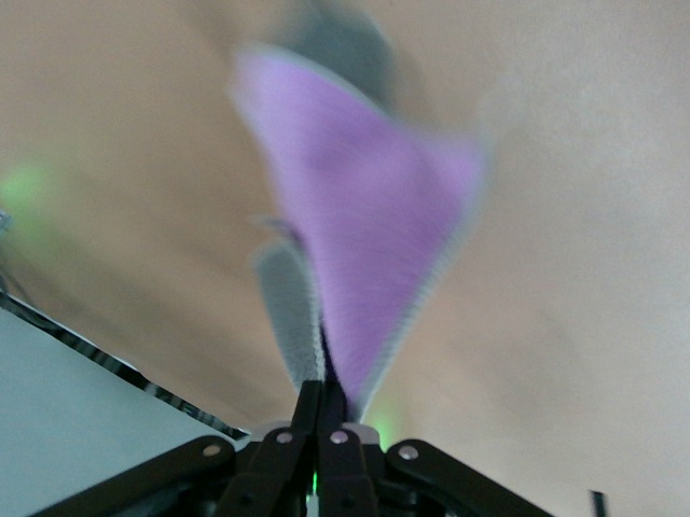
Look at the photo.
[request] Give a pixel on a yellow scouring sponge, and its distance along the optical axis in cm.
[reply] Not found
[request] Compare the spot at <253, 450> with the towel seen at <367, 260>: which one is closer to the camera?
[reply] spot at <253, 450>
[request] Distance of the spot at <427, 86> relative to the spot at <550, 413>? Give it in cm.
[reply] 60.7
